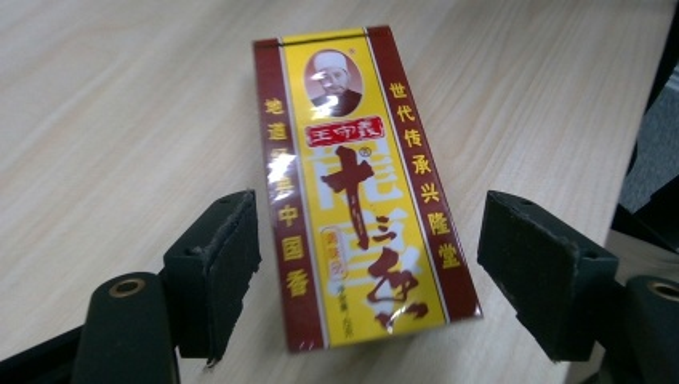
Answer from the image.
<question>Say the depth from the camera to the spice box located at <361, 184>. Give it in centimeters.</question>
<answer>I'd say 11.7 cm.</answer>
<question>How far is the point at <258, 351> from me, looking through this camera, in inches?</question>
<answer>4.7 in, roughly.</answer>
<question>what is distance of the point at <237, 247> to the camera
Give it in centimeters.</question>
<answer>The camera is 7.9 cm from the point at <237, 247>.</answer>
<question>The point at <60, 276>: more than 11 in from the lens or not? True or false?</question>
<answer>False</answer>
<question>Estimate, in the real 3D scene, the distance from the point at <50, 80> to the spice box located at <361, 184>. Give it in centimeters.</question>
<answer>I get 15.8 cm.</answer>
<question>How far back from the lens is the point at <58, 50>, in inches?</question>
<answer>6.7 in or so.</answer>
